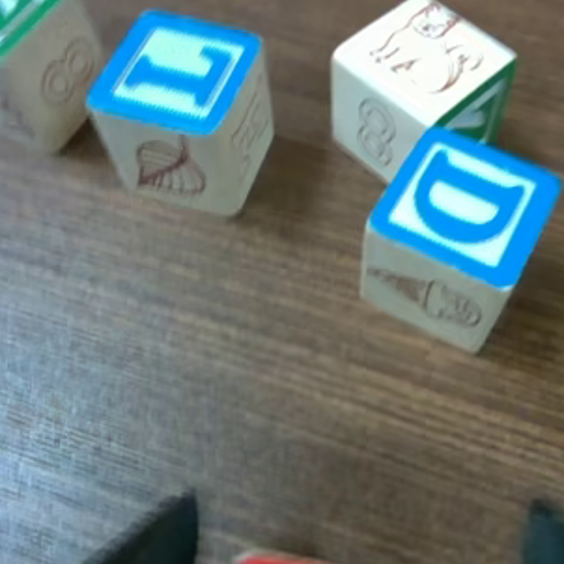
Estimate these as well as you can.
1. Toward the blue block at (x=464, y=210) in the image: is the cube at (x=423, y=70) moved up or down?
Down.
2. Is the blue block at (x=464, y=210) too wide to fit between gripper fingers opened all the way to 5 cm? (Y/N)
N.
